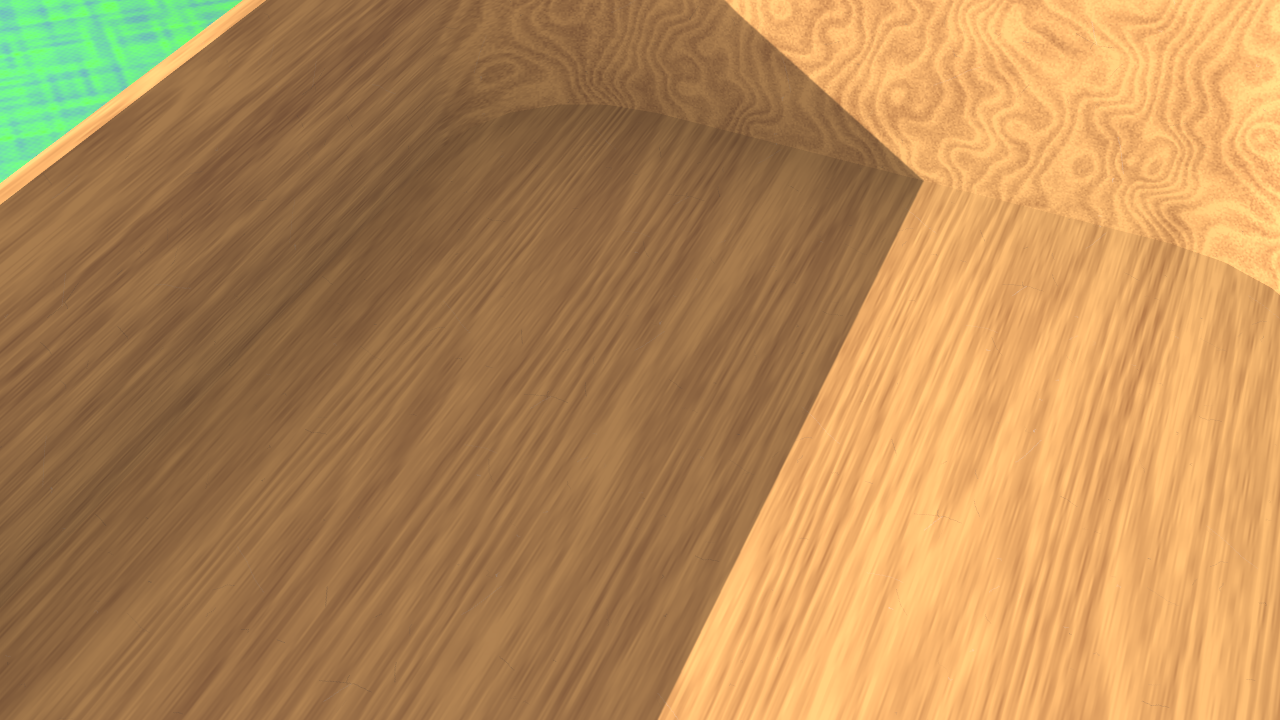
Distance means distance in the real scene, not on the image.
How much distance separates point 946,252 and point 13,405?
6.90 inches

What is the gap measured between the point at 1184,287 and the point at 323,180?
0.535 ft

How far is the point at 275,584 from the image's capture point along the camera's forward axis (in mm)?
244

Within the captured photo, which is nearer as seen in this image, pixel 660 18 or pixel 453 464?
pixel 453 464

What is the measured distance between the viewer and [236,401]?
275 millimetres

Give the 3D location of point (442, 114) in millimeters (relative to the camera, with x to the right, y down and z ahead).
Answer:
(-40, -50, 335)

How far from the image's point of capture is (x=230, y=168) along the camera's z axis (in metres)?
0.264

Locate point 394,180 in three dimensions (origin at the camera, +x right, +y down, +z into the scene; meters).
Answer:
(-0.048, -0.035, 0.323)

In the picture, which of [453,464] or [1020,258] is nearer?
[453,464]

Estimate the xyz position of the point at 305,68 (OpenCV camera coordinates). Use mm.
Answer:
(-56, -49, 278)

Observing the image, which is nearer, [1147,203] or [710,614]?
[710,614]

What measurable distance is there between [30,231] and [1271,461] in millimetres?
199

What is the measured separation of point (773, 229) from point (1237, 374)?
9.0 centimetres

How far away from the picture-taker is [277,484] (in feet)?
0.855

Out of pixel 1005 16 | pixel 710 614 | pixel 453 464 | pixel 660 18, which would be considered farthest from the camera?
pixel 660 18

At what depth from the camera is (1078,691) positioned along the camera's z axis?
0.237m

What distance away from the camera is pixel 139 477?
260 millimetres

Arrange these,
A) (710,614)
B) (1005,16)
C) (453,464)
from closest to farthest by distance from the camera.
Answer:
(710,614)
(453,464)
(1005,16)

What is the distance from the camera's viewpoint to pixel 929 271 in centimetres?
31.6

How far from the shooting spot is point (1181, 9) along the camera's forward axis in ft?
0.984

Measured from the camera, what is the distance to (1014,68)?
319mm

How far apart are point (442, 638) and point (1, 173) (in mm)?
155

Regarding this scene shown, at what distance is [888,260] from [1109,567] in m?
0.083
